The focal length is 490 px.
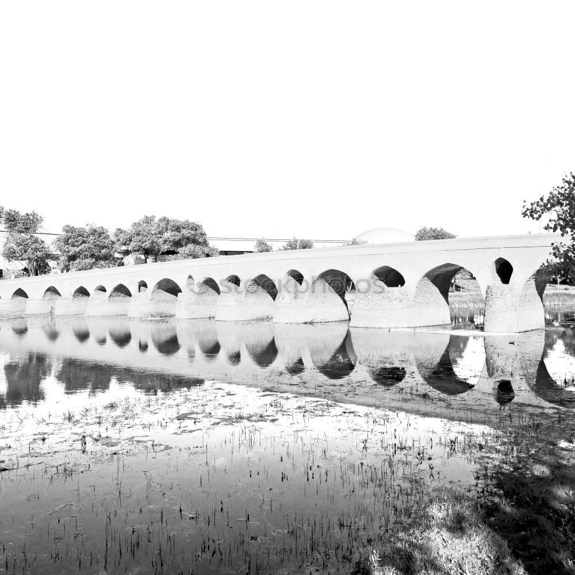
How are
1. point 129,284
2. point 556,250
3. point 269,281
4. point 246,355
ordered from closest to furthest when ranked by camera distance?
point 556,250 < point 246,355 < point 269,281 < point 129,284

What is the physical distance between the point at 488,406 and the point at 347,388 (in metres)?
4.67

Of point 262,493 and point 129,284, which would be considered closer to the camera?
point 262,493

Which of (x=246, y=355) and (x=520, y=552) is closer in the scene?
(x=520, y=552)

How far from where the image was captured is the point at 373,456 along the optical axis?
969 cm

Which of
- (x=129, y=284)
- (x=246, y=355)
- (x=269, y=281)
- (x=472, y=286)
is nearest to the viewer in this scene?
(x=246, y=355)

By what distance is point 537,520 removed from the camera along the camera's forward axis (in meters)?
6.75

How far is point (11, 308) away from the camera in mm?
63625

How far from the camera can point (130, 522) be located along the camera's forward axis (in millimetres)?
7250

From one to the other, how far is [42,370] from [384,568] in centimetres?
1988

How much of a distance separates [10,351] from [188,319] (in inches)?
779

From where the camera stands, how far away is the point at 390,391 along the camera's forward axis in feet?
52.3

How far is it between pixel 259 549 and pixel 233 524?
820 mm

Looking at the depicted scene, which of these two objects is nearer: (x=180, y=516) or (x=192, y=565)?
(x=192, y=565)

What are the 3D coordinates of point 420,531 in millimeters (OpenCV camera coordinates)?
(1812, 3329, 6652)

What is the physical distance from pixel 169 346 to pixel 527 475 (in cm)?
2358

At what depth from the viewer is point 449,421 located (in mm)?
12062

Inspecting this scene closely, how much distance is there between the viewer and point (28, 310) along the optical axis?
6150 centimetres

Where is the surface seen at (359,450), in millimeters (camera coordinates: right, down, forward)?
(1492, 3371, 10062)

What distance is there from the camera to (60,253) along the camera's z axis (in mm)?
78375

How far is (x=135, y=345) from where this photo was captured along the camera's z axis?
30156 millimetres

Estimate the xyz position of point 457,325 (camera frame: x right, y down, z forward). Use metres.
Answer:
(12.00, 2.70, 34.38)

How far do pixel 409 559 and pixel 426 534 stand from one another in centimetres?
66
